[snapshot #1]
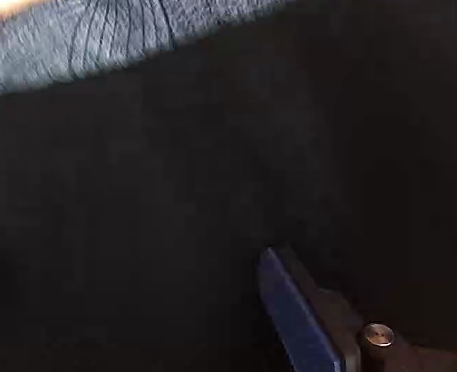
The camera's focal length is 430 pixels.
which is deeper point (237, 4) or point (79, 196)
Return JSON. {"answer": "point (237, 4)"}
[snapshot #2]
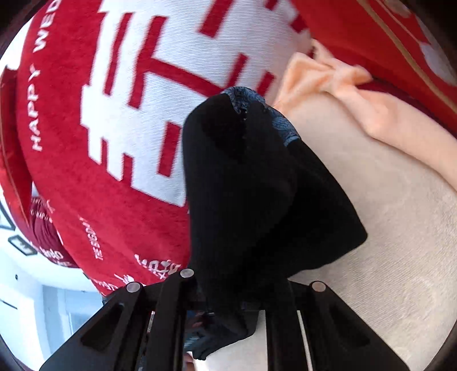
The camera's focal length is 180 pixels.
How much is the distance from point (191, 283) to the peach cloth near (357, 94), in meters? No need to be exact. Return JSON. {"answer_m": 0.17}
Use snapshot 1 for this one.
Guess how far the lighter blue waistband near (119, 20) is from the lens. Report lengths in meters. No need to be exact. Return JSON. {"answer_m": 0.14}
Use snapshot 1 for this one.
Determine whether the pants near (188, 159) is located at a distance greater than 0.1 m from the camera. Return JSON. {"answer": true}
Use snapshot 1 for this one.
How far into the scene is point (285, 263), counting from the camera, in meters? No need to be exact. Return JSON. {"answer_m": 0.11}
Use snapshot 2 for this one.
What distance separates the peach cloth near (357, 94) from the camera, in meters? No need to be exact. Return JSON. {"answer_m": 0.09}
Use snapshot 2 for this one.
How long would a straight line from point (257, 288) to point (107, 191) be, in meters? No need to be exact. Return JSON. {"answer_m": 0.29}
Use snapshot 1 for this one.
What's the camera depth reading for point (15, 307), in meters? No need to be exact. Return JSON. {"answer_m": 0.11}
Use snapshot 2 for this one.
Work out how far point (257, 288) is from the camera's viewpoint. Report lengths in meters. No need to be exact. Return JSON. {"answer_m": 0.08}
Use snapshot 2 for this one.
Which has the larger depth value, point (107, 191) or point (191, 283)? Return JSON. {"answer": "point (107, 191)"}
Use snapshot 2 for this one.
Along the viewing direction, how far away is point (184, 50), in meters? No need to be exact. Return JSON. {"answer_m": 0.12}
